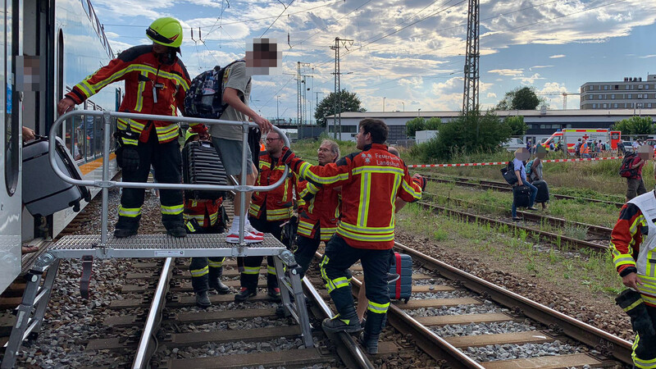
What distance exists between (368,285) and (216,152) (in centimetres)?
200

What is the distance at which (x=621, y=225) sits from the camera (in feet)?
13.5

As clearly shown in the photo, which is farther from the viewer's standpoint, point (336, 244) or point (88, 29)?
point (88, 29)

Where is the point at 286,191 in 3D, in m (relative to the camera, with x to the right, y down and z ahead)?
(-0.47, 0.08, 6.12)

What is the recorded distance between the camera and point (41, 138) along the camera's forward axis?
5043 millimetres

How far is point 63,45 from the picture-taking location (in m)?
7.27

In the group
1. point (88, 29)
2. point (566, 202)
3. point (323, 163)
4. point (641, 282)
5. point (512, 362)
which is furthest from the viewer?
point (566, 202)

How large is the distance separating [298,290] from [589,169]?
2236 cm

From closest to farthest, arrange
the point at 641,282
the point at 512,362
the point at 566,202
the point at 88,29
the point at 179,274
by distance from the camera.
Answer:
the point at 641,282
the point at 512,362
the point at 179,274
the point at 88,29
the point at 566,202

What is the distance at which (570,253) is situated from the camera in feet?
31.8

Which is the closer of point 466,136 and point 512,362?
point 512,362

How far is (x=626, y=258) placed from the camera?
13.3ft

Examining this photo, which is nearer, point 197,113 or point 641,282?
point 641,282

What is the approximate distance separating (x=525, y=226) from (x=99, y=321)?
32.2ft

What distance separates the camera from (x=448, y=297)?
22.7 ft

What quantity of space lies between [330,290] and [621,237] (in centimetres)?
251

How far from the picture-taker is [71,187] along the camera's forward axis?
4.91m

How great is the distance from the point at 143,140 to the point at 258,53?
53.9 inches

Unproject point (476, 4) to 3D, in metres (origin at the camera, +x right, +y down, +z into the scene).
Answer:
(9.03, -10.98, 32.66)

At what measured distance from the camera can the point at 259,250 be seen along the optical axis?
472 centimetres

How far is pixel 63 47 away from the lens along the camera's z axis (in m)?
7.29

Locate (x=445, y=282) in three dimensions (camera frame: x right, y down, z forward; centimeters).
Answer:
(167, 139, 757)

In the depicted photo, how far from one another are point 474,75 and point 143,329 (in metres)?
30.7
